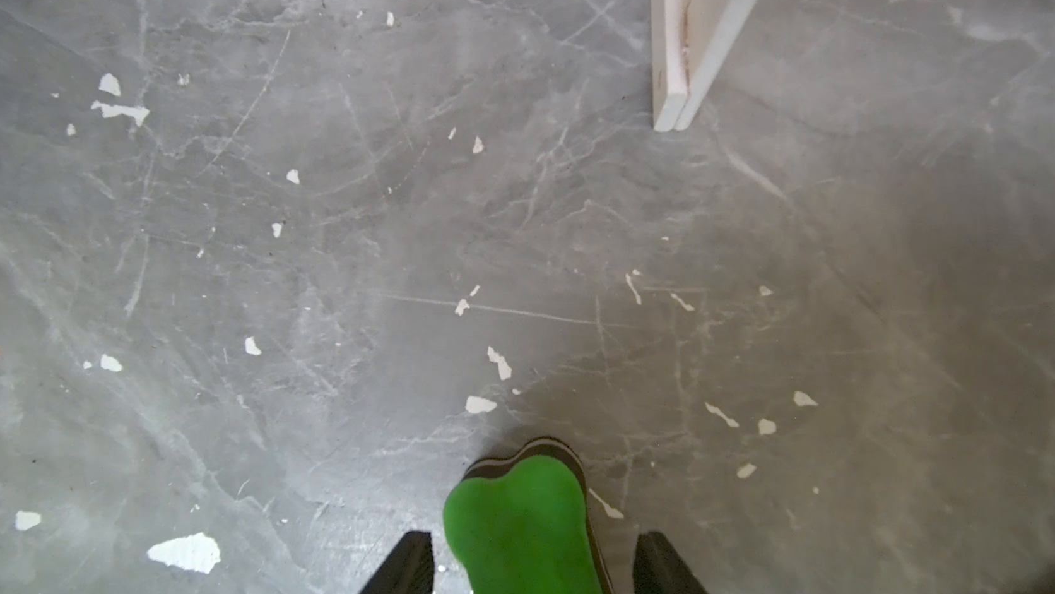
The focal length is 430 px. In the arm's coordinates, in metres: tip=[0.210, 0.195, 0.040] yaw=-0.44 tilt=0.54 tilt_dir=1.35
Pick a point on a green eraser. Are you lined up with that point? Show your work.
Green eraser: pixel (536, 586)
Where the gripper would land: (535, 524)
Offset right in the image ≈ 0.001 m
Offset up in the image ≈ -0.015 m
Image right, in the arm's axes = (cos(yaw), sin(yaw)) = (cos(-0.44), sin(-0.44)) = (0.905, -0.426)
Image up, in the arm's axes = (-sin(yaw), cos(yaw)) = (0.426, 0.905)
Move = offset right × image right + offset up × image up = 0.001 × (0.905, -0.426) + (-0.015) × (0.426, 0.905) = (-0.005, -0.014) m
Goal = tip + move = (0.210, 0.195) + (-0.005, -0.014) = (0.205, 0.181) m
Distance to move = √((-0.005)² + (-0.014)²) = 0.015 m
Lined up (within 0.02 m)? 0.015 < 0.02, so yes
